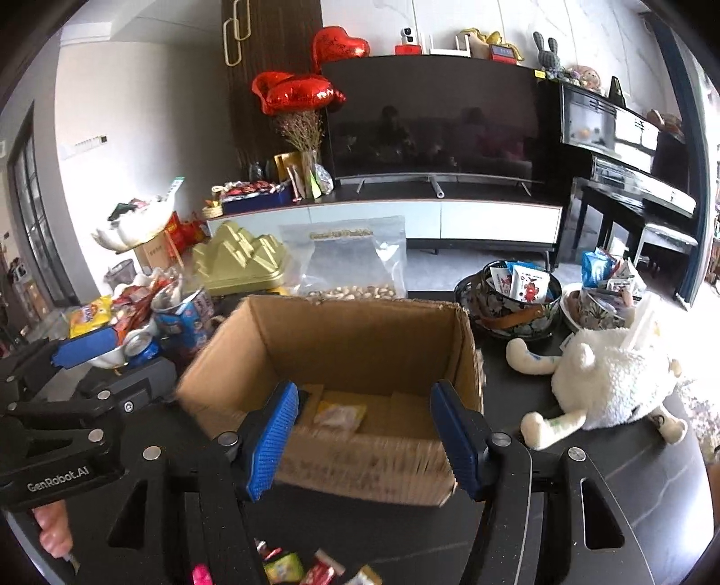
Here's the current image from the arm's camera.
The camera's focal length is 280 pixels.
the spot at (x=189, y=245) depth value - 2.23 metres
Distance (the spot at (x=173, y=142), the spot at (x=506, y=150)) - 2.94 metres
depth at the spot at (x=538, y=146) - 1.17 metres
greater camera distance (the spot at (x=173, y=142), the spot at (x=333, y=330)) - the spot at (x=173, y=142)
the spot at (x=506, y=150) distance from viewpoint - 1.23 metres
Distance (the spot at (x=333, y=330), the spot at (x=523, y=237)) - 1.34 metres
estimated 3D distance, the spot at (x=363, y=249) to the spot at (x=538, y=146) - 1.52 metres
the spot at (x=363, y=249) or the spot at (x=523, y=237) in front - the spot at (x=363, y=249)
